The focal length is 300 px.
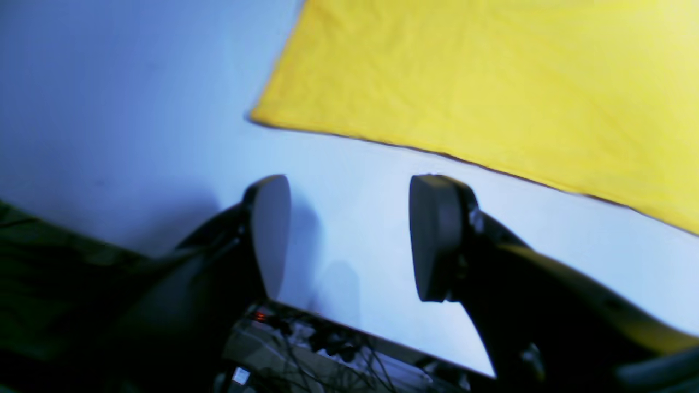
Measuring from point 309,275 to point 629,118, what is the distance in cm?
26.0

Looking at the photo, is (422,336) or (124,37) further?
(124,37)

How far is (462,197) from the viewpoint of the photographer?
0.081 meters

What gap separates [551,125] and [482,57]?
7.6 cm

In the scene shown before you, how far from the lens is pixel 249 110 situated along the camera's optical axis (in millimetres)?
214

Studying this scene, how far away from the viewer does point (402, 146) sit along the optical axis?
205mm

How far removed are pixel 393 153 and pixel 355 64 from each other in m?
0.084

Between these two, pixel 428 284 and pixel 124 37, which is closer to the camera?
pixel 428 284

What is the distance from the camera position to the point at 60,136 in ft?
0.668

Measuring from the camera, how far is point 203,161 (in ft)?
0.651

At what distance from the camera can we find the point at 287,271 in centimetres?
17.3

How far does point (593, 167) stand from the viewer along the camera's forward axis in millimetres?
204

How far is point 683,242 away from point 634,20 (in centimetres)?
20.3

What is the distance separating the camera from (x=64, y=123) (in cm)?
20.7

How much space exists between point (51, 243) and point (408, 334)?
0.218 m

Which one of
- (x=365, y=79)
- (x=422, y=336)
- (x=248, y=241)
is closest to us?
(x=248, y=241)

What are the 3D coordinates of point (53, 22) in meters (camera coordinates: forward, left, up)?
(0.244, 0.256, 0.151)

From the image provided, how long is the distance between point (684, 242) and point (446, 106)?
177mm

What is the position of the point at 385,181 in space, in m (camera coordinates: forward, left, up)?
(0.196, -0.020, 0.012)

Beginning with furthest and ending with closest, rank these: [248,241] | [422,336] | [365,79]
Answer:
1. [365,79]
2. [422,336]
3. [248,241]

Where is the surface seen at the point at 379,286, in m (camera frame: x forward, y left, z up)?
(0.171, -0.014, -0.050)

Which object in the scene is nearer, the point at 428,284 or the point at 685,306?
the point at 428,284

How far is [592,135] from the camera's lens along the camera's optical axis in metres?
0.214
